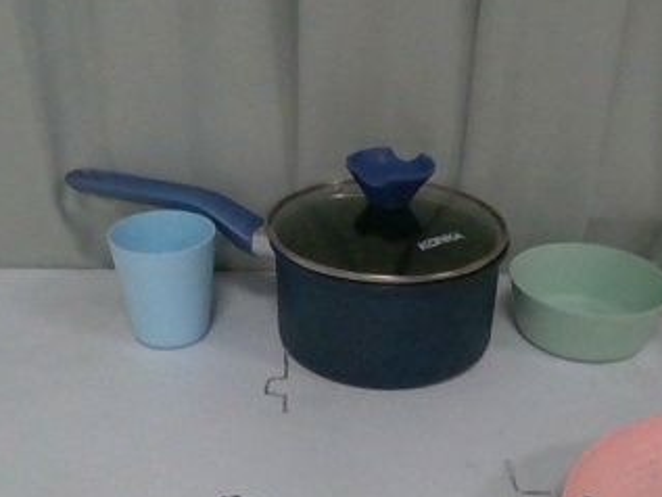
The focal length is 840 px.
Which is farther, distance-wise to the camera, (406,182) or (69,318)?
(69,318)

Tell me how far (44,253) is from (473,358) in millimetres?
370

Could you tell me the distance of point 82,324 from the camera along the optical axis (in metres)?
0.64

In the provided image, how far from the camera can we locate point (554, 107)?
633 millimetres

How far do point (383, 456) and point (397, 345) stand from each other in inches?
3.05

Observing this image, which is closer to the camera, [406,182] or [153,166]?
[406,182]

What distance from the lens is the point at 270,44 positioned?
61.7 cm

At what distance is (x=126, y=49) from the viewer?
60.8 centimetres

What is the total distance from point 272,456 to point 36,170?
31.1 centimetres

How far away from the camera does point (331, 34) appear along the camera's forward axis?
0.61m

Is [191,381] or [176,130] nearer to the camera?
[191,381]

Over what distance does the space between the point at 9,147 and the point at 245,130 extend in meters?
0.18

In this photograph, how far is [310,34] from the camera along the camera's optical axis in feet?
1.99

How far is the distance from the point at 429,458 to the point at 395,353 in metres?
0.08

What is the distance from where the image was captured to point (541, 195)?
672 millimetres

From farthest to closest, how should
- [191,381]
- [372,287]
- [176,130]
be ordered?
[176,130] → [191,381] → [372,287]

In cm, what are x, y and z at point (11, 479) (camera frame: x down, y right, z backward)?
(13.8, -19.1, -48.3)

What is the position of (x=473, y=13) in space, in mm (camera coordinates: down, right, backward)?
(-164, 100, -606)

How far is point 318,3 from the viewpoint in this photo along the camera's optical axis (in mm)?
596

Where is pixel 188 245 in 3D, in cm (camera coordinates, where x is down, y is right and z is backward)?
(-0.2, -10.6, -62.2)

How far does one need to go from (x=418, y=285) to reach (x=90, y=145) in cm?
29.2

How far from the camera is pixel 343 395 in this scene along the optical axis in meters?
0.56

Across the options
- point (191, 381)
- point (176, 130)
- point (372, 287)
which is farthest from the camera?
point (176, 130)
